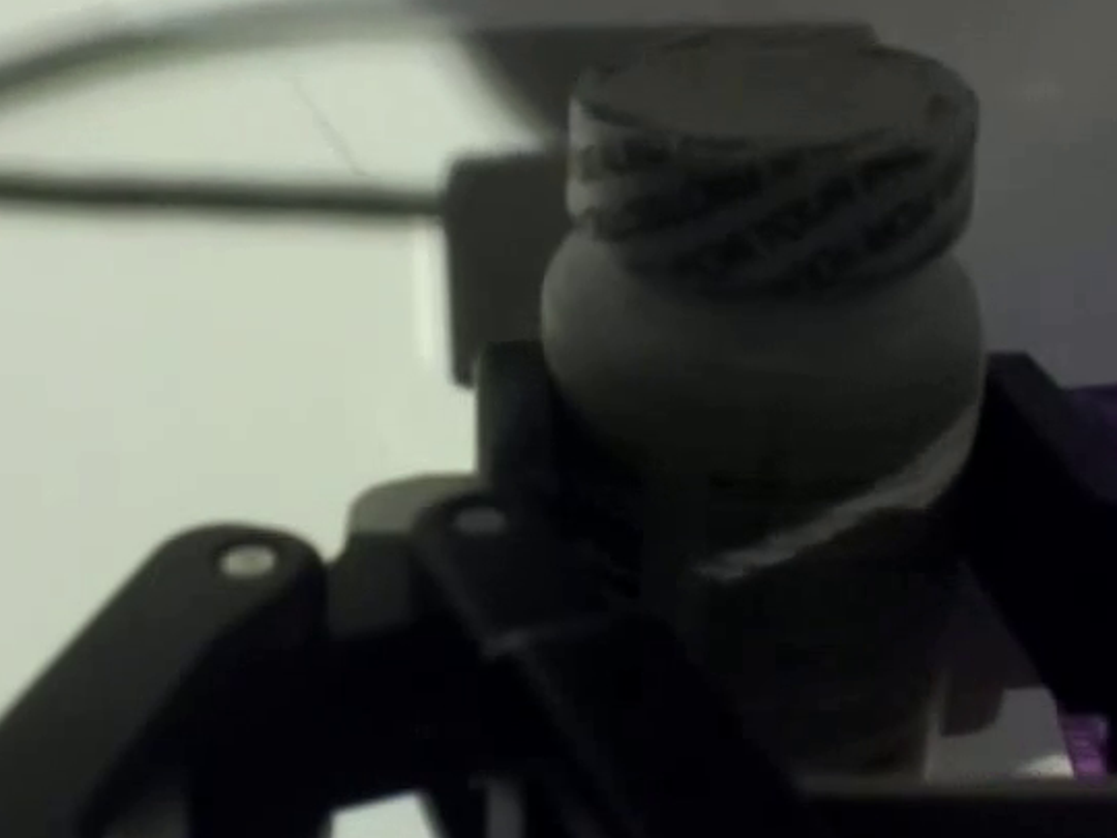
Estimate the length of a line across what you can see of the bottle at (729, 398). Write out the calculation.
True span ≈ 4.0 cm
Opposite edges: (561, 398), (979, 398)
Span in pixels = 979 - 561 = 418 px
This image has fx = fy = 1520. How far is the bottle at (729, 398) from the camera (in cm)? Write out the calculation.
Depth = focal length × true span / span in pixels = 1520 × 4.0 / 418 = 14.5 cm
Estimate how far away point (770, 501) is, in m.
0.14
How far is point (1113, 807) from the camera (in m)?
0.10
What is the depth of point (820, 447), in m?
0.14
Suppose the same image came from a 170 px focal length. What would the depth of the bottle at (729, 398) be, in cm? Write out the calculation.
Depth = focal length × true span / span in pixels = 170 × 4.0 / 418 = 1.6 cm
